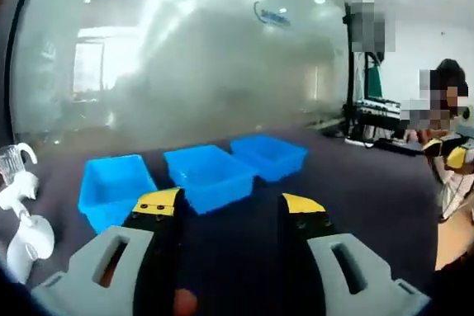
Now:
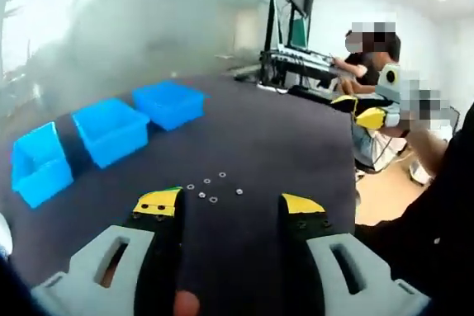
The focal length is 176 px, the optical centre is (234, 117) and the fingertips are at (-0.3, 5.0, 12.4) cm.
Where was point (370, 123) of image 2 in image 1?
[456, 162]
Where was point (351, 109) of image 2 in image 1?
[437, 153]
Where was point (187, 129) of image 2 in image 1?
[286, 182]
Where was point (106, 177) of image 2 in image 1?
[203, 226]
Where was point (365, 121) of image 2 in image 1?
[453, 162]
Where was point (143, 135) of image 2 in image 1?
[248, 187]
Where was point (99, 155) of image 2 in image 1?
[198, 202]
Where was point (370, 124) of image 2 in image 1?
[455, 164]
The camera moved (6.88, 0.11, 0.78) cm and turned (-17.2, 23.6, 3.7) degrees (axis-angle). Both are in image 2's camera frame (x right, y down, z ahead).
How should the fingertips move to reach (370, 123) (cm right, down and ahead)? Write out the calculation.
Same point in image 1: (456, 162)
Lens distortion: too large to triangulate
Depth by eye ≈ 18.1 cm
Right of the camera ≈ 17.9 cm
Down from the camera ≈ 0.8 cm
From the fingertips = (right, down, depth) − fingertips = (17.9, 0.8, 18.1) − (-0.3, 5.0, 12.4) = (18.2, -4.2, 5.7) cm
Is that point where the fingertips would close? no
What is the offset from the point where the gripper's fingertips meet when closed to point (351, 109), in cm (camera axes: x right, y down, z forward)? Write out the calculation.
Same point in image 1: (437, 153)
Lens distortion: too large to triangulate
Depth by eye ≈ 22.7 cm
Right of the camera ≈ 18.0 cm
Down from the camera ≈ -1.2 cm
From the fingertips = (right, down, depth) − fingertips = (18.0, -1.2, 22.7) − (-0.3, 5.0, 12.4) = (18.3, -6.2, 10.3) cm
Is that point where the fingertips would close? no
